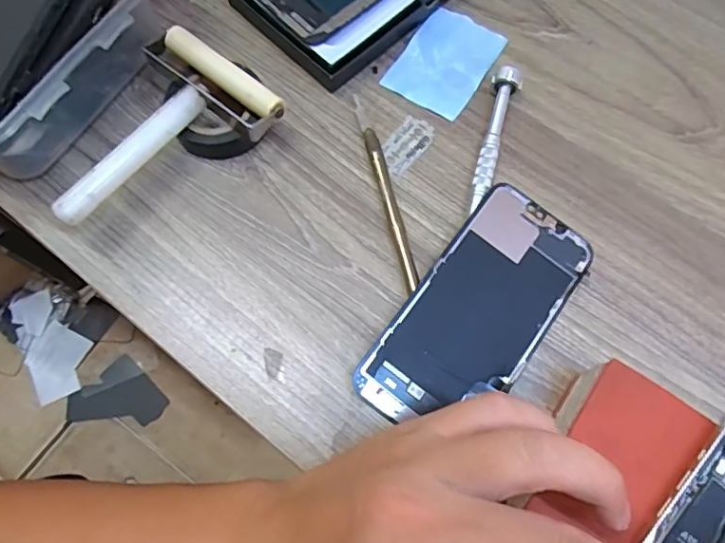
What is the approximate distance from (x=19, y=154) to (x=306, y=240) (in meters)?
0.158

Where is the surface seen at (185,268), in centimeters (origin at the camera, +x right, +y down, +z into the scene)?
(-9.6, -0.2, 29.7)

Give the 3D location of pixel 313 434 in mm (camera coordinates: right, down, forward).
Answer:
(-24, 81, 270)

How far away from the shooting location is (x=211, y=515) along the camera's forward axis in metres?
0.237

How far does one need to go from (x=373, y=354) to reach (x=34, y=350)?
959mm

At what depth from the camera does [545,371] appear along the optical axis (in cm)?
28.1

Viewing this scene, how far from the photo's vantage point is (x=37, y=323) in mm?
1013

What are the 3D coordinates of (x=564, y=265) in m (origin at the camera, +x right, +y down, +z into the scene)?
(0.111, -0.003, 0.296)

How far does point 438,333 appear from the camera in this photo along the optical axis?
27.7cm

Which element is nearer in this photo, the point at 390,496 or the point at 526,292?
the point at 390,496

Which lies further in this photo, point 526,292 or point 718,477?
point 526,292

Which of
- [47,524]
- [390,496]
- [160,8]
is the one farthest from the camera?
[160,8]

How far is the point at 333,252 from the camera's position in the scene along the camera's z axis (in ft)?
0.988

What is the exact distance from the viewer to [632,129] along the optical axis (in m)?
0.328

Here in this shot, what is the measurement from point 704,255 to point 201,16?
338 mm

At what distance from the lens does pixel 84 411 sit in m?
0.982

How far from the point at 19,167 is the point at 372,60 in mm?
211

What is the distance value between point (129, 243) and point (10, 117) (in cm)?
8.2

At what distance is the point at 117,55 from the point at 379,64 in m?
0.156

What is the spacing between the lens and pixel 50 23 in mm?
270

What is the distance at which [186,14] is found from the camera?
0.356 m

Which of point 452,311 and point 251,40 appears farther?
point 251,40

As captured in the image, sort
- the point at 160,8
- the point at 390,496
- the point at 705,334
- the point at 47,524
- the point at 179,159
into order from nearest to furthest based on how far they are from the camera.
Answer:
1. the point at 390,496
2. the point at 47,524
3. the point at 705,334
4. the point at 179,159
5. the point at 160,8
